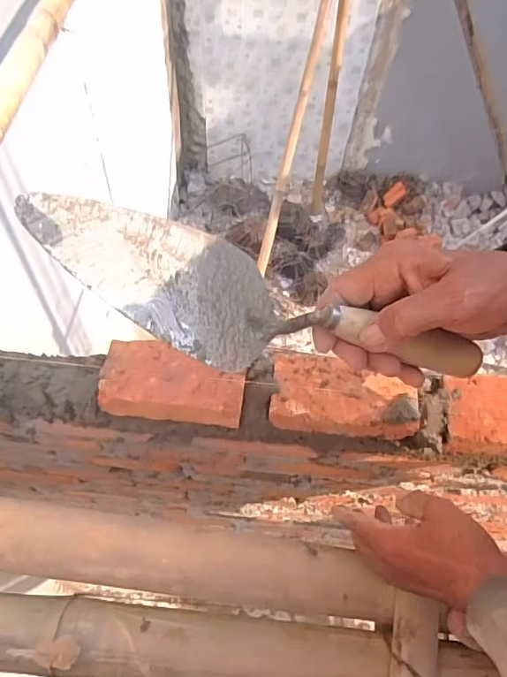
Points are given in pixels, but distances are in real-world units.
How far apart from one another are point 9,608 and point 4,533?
0.201ft

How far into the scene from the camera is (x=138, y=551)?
1.475 feet

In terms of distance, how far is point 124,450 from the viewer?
651 mm

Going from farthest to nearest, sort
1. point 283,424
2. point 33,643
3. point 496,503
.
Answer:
point 496,503 > point 283,424 > point 33,643

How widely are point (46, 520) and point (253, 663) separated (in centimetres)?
21.6

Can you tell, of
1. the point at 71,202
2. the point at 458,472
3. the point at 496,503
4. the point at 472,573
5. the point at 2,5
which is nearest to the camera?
the point at 71,202

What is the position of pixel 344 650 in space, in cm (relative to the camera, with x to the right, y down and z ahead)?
(7.9, 27.0, 43.9)

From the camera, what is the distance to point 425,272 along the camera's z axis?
323 millimetres

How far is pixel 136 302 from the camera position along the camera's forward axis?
0.305 m

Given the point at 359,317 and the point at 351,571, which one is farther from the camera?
the point at 351,571

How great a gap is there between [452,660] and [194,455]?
13.69 inches

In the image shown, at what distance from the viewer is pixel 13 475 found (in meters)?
0.805

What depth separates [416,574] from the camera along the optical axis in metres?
0.403

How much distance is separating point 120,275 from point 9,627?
323 mm

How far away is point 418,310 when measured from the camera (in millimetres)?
310

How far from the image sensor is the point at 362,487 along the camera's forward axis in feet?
2.269

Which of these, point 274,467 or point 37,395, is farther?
point 274,467

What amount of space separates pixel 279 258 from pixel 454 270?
2.672 meters

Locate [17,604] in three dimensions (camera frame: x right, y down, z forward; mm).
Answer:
(-203, 229, 437)

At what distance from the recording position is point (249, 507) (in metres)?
0.835

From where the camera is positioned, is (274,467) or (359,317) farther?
(274,467)

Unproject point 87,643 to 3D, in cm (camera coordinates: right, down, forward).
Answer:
(-13.8, 25.3, 42.2)

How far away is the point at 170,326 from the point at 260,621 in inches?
11.73
